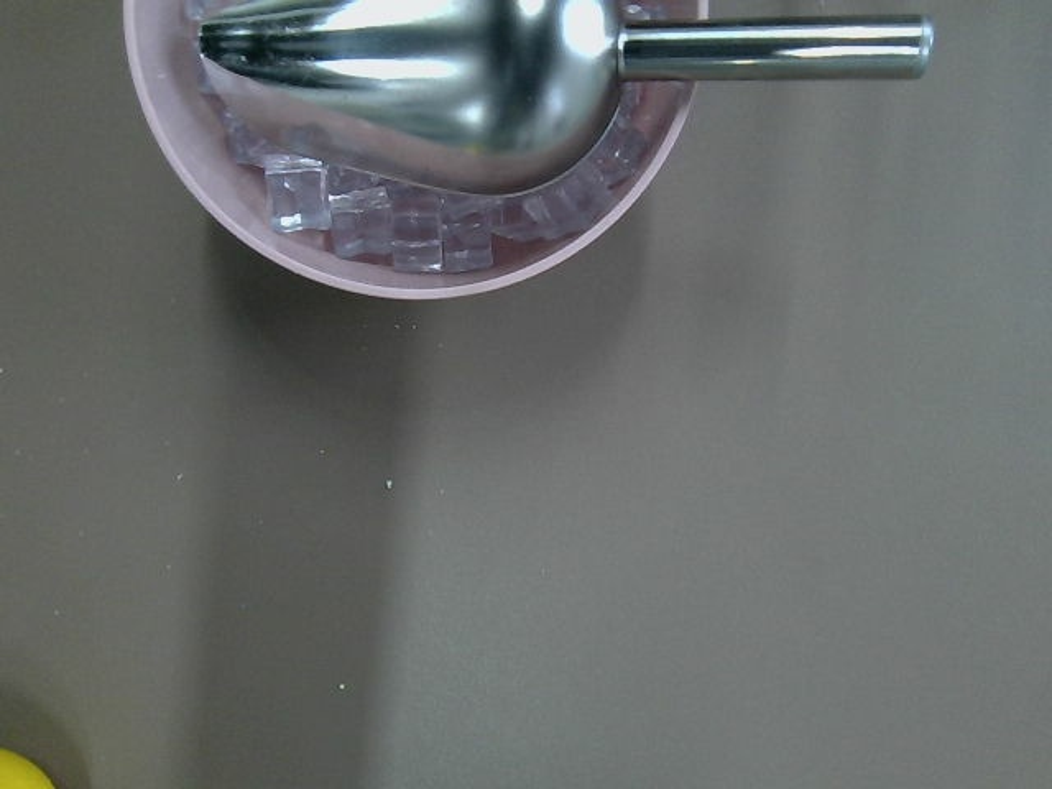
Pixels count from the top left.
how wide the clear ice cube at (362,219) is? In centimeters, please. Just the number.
2.3
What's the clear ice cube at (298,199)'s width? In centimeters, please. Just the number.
2.1
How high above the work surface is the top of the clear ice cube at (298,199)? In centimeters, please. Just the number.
6.9
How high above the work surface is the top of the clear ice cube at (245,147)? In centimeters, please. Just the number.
6.5
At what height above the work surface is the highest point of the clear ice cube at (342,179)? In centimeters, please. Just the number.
6.8
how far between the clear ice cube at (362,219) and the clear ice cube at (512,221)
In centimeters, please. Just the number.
5.9
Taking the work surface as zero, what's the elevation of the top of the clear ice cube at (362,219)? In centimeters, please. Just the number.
6.1
